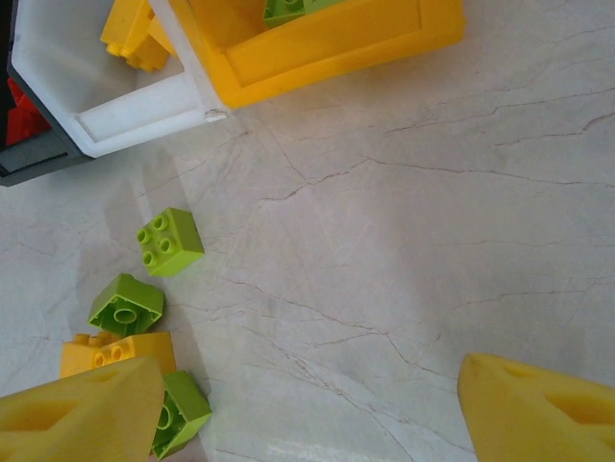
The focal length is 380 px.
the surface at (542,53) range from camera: 16.2 cm
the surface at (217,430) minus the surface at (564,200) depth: 6.3 cm
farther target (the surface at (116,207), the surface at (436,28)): The surface at (116,207)
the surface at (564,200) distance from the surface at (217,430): 20.8 cm
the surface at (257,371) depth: 20.7 cm
